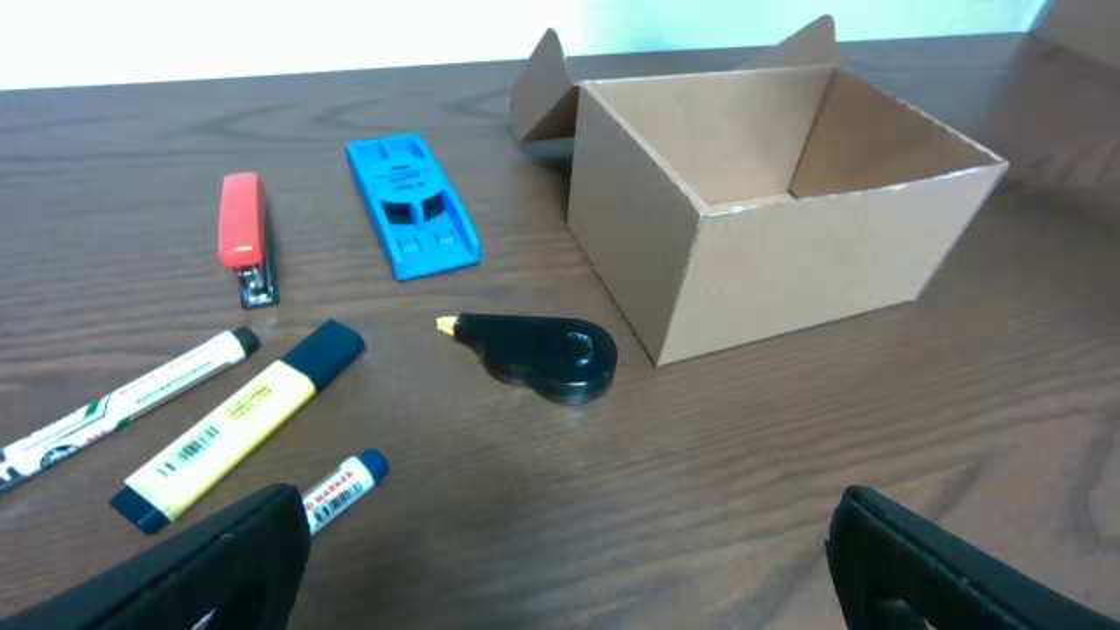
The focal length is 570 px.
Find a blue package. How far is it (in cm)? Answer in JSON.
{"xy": [413, 207], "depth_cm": 34.9}
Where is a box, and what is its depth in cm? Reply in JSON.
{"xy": [846, 202], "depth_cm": 26.8}
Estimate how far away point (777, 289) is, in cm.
30.1
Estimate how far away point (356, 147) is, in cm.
39.4
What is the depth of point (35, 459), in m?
0.227
